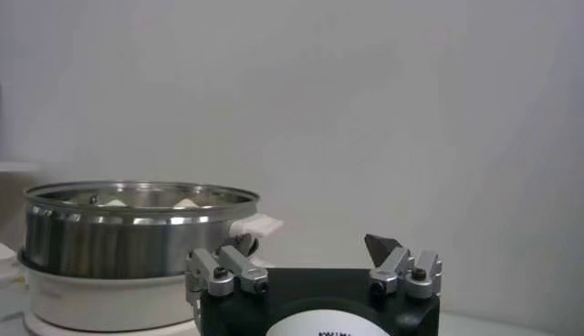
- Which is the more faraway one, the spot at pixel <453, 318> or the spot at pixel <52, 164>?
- the spot at pixel <52, 164>
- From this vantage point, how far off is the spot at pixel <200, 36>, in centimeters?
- 72.9 cm
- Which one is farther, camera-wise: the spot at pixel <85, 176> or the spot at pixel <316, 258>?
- the spot at pixel <85, 176>
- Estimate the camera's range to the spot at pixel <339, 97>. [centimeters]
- 62.5 cm
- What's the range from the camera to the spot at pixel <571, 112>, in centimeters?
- 50.6 cm
